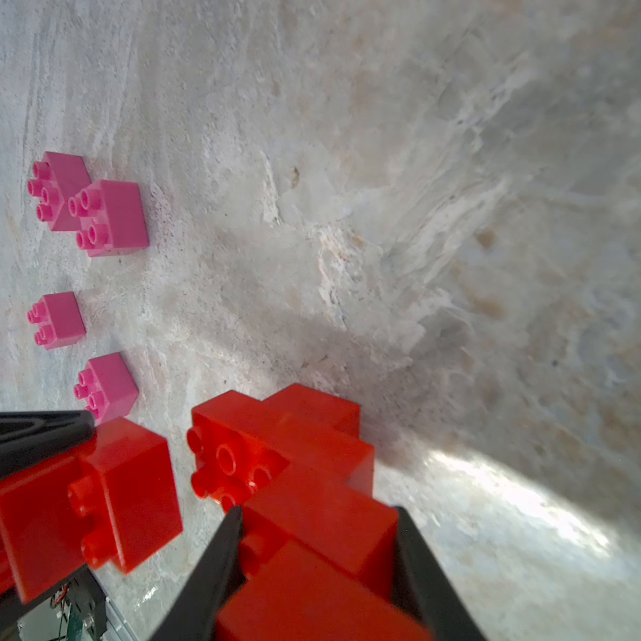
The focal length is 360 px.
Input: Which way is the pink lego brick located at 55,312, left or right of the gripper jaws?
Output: left
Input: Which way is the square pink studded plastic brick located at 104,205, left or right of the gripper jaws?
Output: left
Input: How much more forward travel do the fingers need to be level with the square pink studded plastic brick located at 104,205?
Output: 12 centimetres
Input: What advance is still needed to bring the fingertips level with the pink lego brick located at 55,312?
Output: 17 centimetres
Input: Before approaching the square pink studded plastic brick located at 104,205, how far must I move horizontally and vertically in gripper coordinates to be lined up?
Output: left: 11 centimetres; up: 6 centimetres
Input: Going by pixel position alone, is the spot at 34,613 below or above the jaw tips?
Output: below
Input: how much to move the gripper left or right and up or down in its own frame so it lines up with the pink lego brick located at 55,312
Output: left: 19 centimetres; down: 2 centimetres
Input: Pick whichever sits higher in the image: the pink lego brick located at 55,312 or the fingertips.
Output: the pink lego brick located at 55,312
